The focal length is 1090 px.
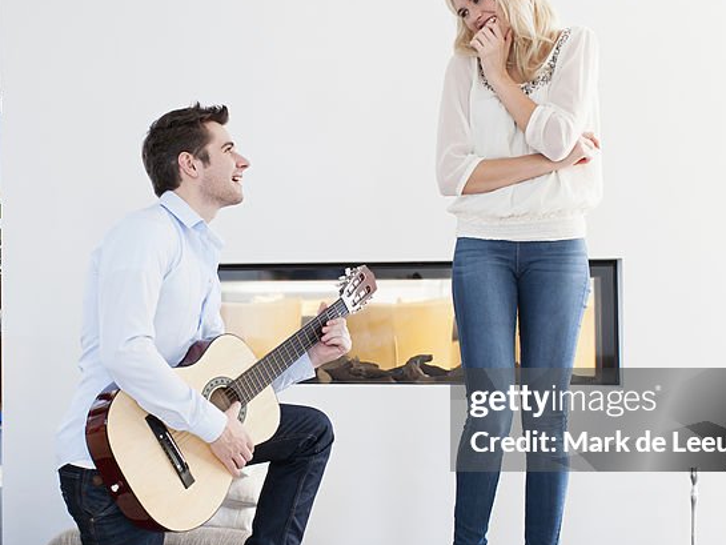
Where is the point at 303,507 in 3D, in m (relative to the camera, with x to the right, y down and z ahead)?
(-0.13, 0.51, 2.37)

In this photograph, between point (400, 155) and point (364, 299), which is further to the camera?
point (400, 155)

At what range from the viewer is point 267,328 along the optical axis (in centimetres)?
324

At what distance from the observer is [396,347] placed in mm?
3227

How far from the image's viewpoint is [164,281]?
2.19 m

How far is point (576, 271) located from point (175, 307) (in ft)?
2.80

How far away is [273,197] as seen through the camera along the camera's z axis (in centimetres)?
319

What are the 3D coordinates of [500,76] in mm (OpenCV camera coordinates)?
(297, -425, 2376)

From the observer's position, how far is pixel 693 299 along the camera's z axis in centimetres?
306

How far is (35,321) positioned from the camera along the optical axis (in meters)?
3.27

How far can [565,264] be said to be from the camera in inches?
92.1

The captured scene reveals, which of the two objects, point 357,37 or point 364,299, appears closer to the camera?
point 364,299

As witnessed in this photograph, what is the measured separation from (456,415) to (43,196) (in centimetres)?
140

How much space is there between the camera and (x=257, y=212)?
3.20 m

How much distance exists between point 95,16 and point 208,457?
5.50 feet

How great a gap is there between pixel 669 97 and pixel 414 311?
3.05ft

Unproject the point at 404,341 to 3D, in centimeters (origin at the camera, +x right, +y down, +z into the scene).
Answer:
(12, 20, 322)

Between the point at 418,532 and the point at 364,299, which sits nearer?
the point at 364,299

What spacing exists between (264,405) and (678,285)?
1.35 m

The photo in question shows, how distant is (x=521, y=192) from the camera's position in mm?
2344

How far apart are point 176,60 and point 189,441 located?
1479mm
